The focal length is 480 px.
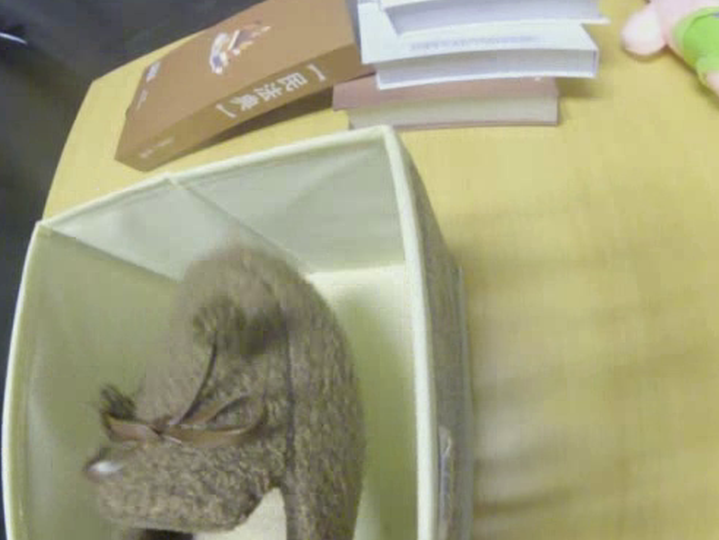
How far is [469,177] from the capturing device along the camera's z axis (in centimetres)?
35.6

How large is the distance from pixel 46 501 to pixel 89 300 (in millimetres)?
138

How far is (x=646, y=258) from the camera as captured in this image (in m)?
0.289

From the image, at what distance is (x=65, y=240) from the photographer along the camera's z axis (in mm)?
250

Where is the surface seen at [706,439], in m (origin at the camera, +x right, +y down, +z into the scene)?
(0.224, 0.102, 0.227)

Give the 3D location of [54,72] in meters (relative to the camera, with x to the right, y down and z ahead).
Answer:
(-0.556, -0.492, 0.723)

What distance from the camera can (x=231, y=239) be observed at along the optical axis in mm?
273

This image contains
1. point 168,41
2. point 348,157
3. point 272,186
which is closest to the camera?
point 348,157

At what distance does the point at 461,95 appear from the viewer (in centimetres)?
34.5

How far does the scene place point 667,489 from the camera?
0.731ft

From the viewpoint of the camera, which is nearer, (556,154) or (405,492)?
(405,492)

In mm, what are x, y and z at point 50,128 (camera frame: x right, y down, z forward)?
(-567, -358, 753)

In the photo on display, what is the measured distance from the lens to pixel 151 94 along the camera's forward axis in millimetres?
492

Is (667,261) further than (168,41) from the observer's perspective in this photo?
No

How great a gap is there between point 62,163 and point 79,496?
2.058 feet

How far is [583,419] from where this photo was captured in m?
0.260

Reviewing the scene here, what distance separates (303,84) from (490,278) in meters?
0.242

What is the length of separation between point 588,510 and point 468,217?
0.783 feet

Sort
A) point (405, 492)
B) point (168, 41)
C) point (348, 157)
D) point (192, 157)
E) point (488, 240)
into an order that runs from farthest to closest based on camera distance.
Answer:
1. point (168, 41)
2. point (192, 157)
3. point (488, 240)
4. point (405, 492)
5. point (348, 157)

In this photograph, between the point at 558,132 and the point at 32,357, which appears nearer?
the point at 32,357

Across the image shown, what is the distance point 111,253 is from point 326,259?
0.458 ft

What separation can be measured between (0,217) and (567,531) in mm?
891

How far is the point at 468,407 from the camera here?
27.6 centimetres
